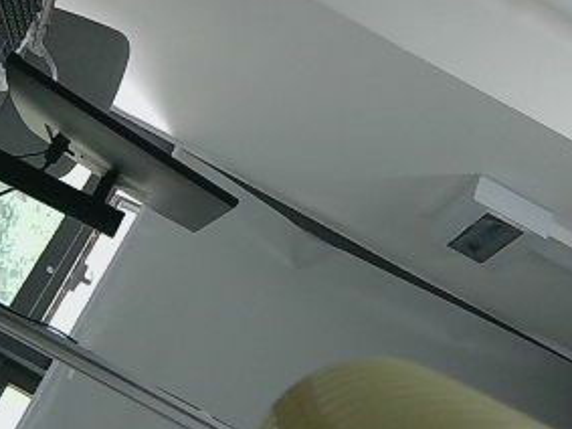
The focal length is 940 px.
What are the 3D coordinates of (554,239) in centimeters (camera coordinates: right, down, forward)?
(75.0, 6.6, 275.2)

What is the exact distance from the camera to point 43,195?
1.284 meters

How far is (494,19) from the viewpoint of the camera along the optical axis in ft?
8.494

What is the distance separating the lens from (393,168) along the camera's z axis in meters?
2.866

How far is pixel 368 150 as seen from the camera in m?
2.839

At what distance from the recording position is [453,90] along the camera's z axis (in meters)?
2.505

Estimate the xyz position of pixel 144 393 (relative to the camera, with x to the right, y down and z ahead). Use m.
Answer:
(-0.218, 0.273, 1.456)

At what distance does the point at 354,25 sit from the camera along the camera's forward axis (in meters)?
2.441

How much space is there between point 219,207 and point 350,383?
2.863 feet

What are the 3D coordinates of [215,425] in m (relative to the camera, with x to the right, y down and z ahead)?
(-0.110, 0.322, 1.468)

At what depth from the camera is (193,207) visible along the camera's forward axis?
1.231m

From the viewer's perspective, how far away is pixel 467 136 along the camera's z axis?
263.2 cm

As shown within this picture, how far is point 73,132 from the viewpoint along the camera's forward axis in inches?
46.64
